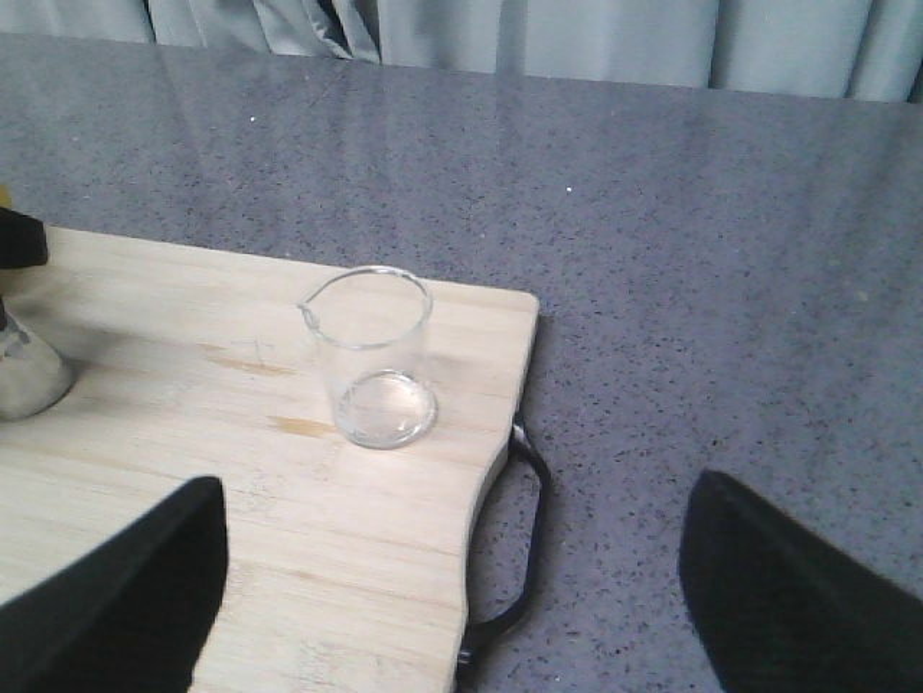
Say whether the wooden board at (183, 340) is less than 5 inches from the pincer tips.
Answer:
no
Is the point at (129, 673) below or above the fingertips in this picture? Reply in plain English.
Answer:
In the picture, the point at (129, 673) is below the fingertips.
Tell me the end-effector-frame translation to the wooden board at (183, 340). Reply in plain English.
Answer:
In the gripper's own frame, the offset from the fingertips to the wooden board at (183, 340) is 5.3 inches to the left, 2.2 inches down and 8.9 inches forward.
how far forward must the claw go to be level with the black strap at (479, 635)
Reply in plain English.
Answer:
Around 3.5 inches to go.
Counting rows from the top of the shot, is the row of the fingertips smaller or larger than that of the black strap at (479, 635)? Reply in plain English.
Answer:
The row number is smaller for the fingertips.
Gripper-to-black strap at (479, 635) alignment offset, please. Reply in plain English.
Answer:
0.2 inches to the right and 4.3 inches down to line up with the black strap at (479, 635).
